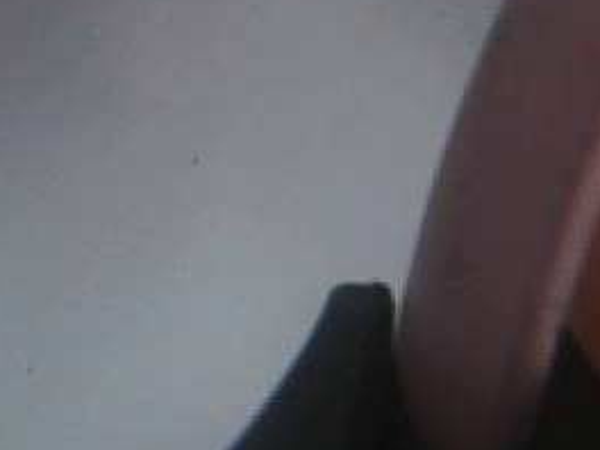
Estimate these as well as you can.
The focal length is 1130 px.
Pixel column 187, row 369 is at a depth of 285 mm.
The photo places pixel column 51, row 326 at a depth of 261 mm.
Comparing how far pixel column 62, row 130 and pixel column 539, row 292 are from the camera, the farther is pixel column 62, row 130.
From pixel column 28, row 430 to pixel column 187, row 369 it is 38 mm.
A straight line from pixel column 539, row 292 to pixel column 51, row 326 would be 194 mm long.
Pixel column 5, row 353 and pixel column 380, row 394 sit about 174 mm from each other.
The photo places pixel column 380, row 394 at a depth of 98 mm.
